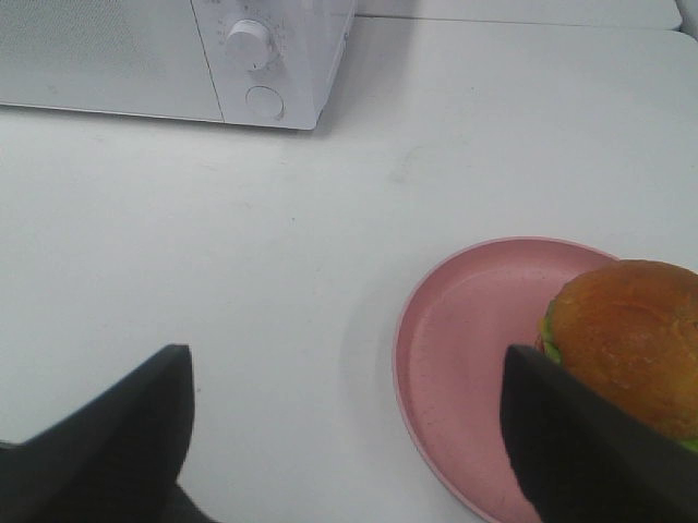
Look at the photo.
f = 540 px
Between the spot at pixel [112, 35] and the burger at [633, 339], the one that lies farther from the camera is the spot at pixel [112, 35].
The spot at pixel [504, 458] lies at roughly 0.33 m from the camera.
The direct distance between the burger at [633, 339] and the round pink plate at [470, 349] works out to 0.13 m.
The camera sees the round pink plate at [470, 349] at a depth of 0.38 m.
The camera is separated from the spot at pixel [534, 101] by 0.57 m.
